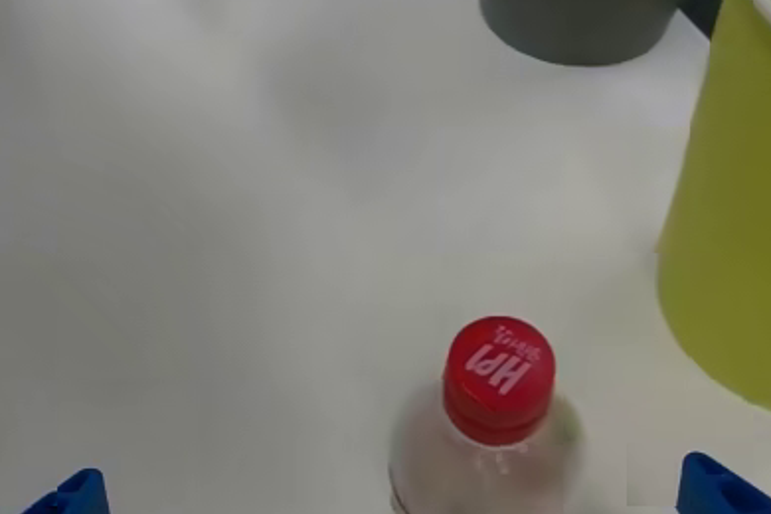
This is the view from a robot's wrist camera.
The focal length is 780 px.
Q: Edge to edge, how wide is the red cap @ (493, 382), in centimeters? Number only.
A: 2.9
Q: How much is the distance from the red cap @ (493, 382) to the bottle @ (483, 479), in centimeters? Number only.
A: 4.1
